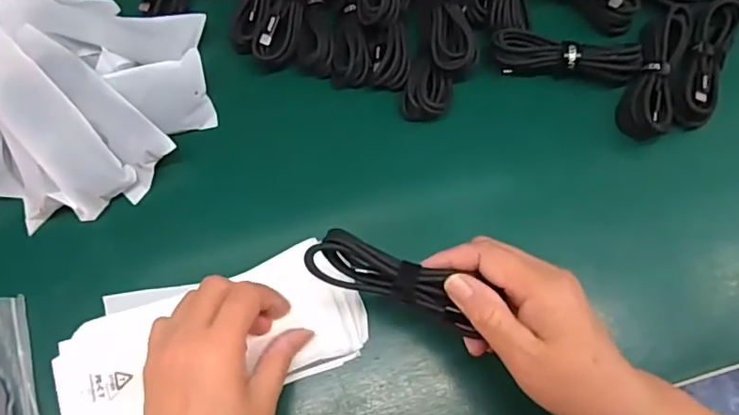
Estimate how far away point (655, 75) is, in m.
0.42
